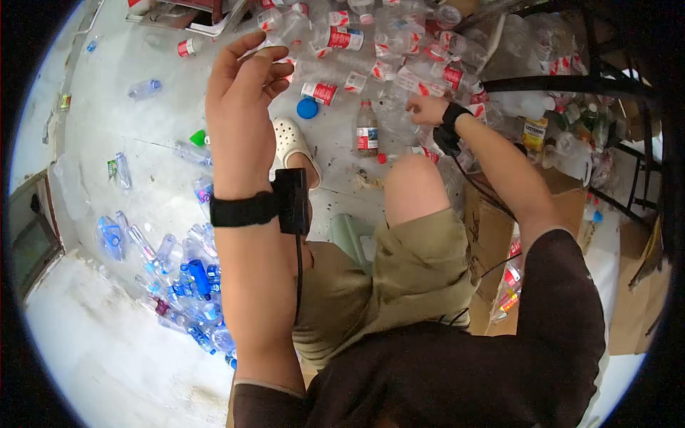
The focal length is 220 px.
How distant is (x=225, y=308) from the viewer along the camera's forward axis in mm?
198

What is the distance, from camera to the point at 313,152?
66.0 cm

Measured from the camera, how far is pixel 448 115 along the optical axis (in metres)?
0.34

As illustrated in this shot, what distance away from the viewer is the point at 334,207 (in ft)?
2.41

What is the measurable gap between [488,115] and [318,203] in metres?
0.61

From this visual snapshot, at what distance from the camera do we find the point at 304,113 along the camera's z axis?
0.60 meters

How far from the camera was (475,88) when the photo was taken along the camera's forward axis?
1.601ft

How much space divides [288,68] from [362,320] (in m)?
0.40

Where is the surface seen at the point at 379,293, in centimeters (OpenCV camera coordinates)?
(6.9, 16.2, 39.9)

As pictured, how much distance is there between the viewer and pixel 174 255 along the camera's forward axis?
2.347ft

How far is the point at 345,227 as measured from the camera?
0.70m

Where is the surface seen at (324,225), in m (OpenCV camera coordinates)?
(-0.067, 0.057, 0.764)

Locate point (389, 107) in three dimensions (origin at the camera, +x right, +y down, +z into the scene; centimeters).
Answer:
(13.3, -29.6, 57.8)

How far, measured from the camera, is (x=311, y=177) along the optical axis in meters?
0.62
